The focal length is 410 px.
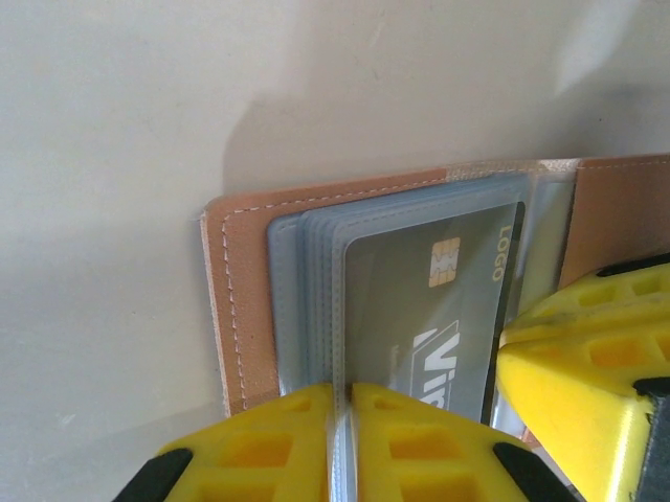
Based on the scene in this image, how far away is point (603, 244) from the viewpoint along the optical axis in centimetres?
12.9

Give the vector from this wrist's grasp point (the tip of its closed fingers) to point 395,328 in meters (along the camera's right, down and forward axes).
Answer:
(0.012, -0.017, 0.002)

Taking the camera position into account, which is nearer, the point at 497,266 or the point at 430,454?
the point at 430,454

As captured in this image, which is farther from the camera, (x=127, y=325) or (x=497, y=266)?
(x=497, y=266)

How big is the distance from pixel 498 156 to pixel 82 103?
0.095 m

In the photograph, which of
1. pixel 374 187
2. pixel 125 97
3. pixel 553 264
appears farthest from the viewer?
pixel 553 264

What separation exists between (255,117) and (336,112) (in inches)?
0.67

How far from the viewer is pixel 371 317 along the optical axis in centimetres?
9.0

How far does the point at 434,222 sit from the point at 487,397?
2.55 inches

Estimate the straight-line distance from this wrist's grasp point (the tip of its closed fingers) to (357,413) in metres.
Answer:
0.018

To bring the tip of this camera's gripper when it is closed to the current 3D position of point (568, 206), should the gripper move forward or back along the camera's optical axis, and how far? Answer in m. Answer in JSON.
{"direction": "forward", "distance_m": 0.026}

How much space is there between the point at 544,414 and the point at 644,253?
0.083m

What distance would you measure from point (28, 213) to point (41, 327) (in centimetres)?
2.0

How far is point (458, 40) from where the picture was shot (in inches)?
3.62

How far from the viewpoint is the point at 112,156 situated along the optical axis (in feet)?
0.222

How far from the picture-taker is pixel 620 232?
131 mm

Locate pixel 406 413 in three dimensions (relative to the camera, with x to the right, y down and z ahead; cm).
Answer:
(1.3, 3.0, 7.4)

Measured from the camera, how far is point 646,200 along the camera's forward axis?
0.133 metres

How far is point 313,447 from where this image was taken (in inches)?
2.53

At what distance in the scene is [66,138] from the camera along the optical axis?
64 mm

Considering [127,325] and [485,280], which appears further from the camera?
[485,280]

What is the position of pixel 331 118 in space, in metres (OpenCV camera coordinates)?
(-0.001, -0.027, 0.084)

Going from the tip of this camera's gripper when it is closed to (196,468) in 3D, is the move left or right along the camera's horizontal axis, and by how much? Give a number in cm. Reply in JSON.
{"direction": "left", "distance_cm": 2.2}

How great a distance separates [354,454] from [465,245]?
0.187 feet

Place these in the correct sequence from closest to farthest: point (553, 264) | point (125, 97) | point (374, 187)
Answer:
point (125, 97), point (374, 187), point (553, 264)

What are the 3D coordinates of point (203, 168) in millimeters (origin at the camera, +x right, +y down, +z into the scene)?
(-24, -15, 75)

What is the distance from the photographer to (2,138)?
60 mm
